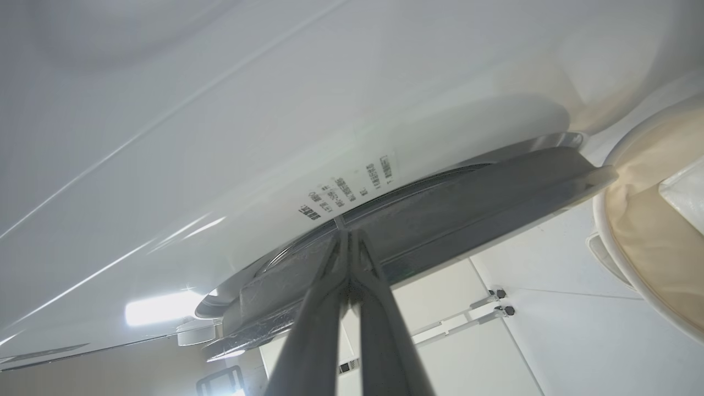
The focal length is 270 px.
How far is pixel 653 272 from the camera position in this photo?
13.38 inches

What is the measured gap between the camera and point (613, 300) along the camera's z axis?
1.901ft
